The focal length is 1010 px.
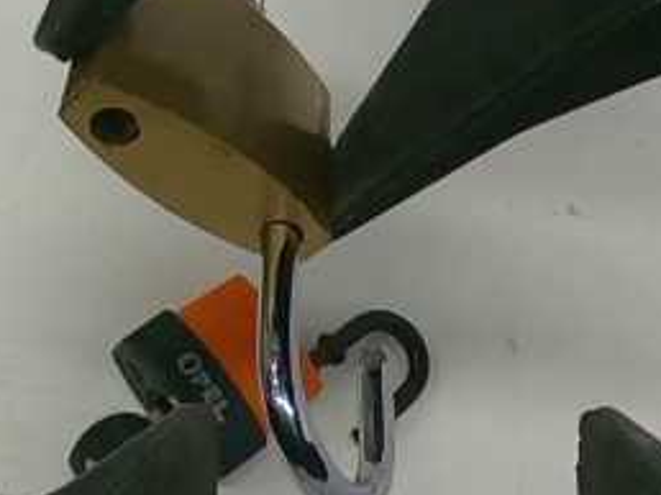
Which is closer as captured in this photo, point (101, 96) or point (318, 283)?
point (101, 96)

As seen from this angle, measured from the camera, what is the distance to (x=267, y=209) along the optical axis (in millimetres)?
164

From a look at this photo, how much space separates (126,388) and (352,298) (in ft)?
0.25

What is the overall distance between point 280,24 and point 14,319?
0.14 m

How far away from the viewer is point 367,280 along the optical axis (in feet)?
1.05

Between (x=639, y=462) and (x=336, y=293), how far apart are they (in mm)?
205

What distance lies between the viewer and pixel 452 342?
324mm

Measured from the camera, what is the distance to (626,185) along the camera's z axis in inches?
14.84

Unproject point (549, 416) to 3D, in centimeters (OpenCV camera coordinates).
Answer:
(7.3, 5.6, 32.7)

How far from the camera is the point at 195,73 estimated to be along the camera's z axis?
0.16 meters

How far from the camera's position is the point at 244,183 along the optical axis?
0.526 feet

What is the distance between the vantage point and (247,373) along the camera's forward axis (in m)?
0.27

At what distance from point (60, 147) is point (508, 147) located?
0.510ft

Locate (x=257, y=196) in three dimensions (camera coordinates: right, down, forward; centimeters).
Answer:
(-1.1, -0.8, 16.2)

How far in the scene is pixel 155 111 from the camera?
0.15 m

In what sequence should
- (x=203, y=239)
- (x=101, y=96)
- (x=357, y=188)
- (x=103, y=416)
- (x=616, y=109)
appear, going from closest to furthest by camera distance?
1. (x=101, y=96)
2. (x=357, y=188)
3. (x=103, y=416)
4. (x=203, y=239)
5. (x=616, y=109)

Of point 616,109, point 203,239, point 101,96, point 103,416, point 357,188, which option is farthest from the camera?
point 616,109

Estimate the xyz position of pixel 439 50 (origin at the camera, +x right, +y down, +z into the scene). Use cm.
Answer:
(1.9, -3.4, 17.4)

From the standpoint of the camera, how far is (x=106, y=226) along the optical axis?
0.973 feet

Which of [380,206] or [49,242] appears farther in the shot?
[49,242]

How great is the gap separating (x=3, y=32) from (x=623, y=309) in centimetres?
22.5

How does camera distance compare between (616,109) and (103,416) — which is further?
(616,109)

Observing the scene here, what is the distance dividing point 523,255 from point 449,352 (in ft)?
0.16
